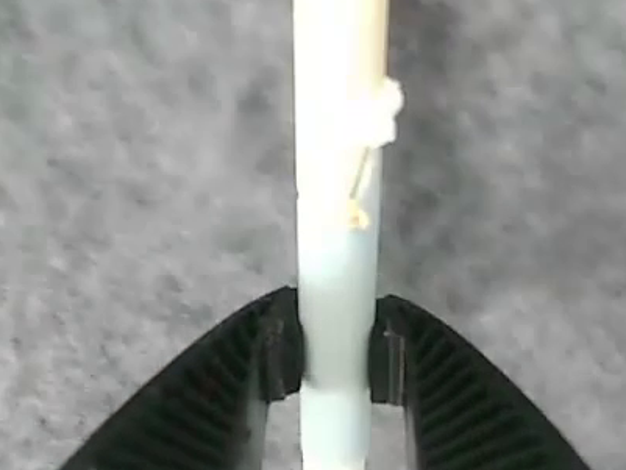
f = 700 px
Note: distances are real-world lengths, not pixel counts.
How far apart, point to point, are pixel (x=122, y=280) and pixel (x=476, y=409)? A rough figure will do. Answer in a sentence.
The real-world distance between pixel (x=122, y=280) and pixel (x=476, y=409) is approximately 3 inches.
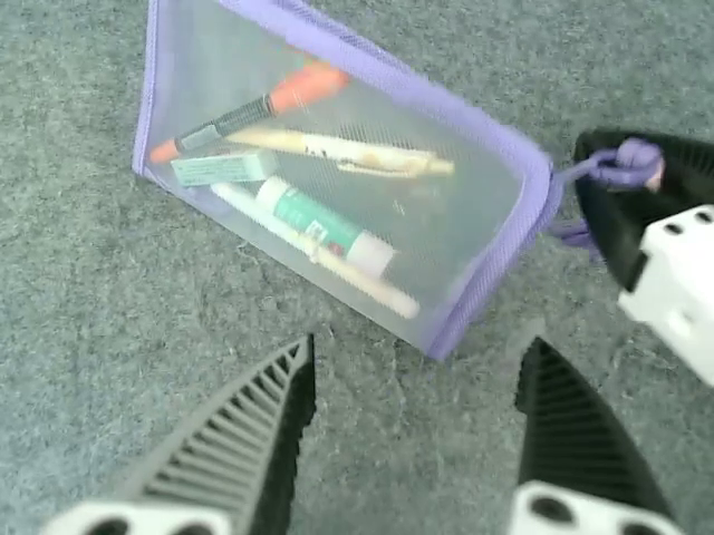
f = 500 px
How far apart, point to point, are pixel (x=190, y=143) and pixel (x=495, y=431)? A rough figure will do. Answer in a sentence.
The real-world distance between pixel (x=190, y=143) and pixel (x=495, y=431) is approximately 10 inches.
